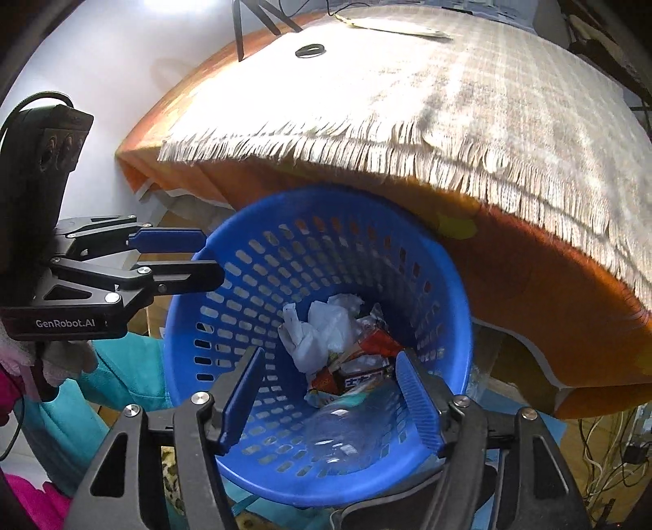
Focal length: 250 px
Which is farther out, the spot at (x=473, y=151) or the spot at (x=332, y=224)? The spot at (x=332, y=224), it's more distant.
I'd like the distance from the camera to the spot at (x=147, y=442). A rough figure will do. It's roughly 5 cm from the lens.
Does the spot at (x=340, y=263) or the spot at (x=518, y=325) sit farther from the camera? The spot at (x=340, y=263) is farther.
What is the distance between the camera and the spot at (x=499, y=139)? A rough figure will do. Roughly 11 cm.
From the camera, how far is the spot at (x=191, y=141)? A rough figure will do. The depth is 22 cm.
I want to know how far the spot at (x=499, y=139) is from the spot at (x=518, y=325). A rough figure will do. Looks like 18 cm.
